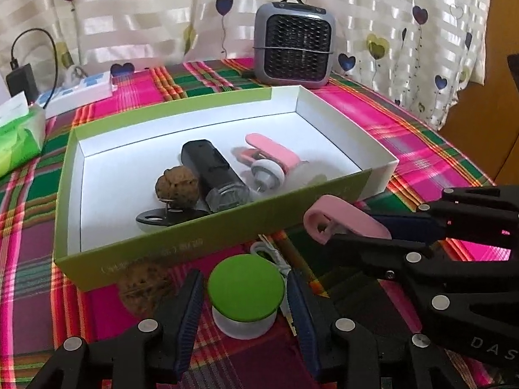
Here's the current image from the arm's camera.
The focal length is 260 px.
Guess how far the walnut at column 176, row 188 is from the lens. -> 153 millimeters
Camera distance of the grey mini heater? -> 298 millimeters
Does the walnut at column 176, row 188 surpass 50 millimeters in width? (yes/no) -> no
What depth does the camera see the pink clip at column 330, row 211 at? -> 131 millimeters
